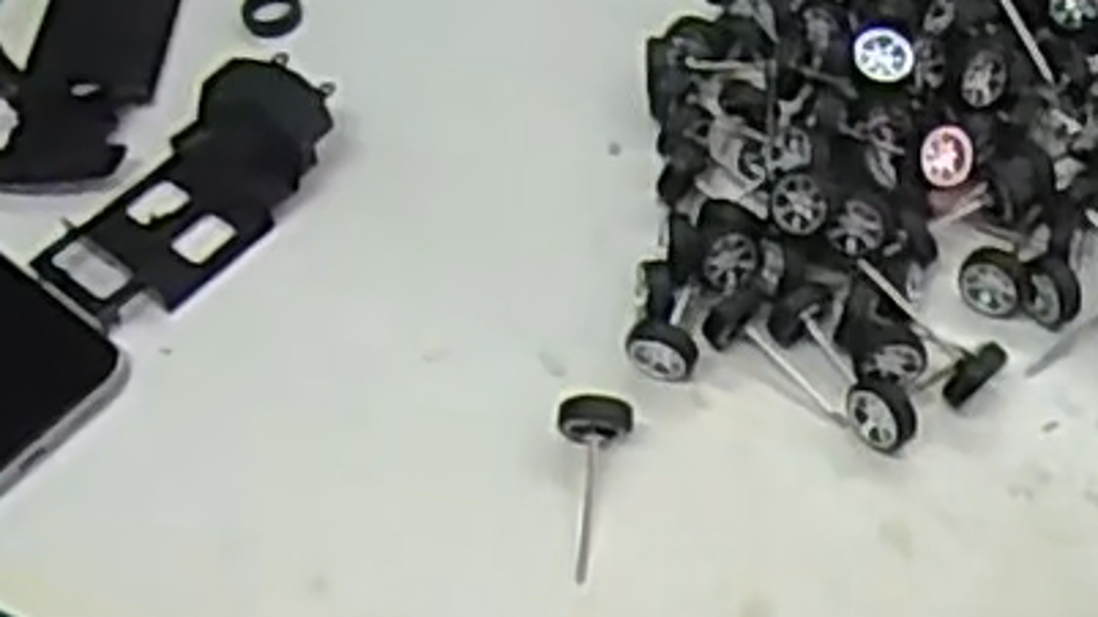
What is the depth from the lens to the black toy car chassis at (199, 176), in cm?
48.5
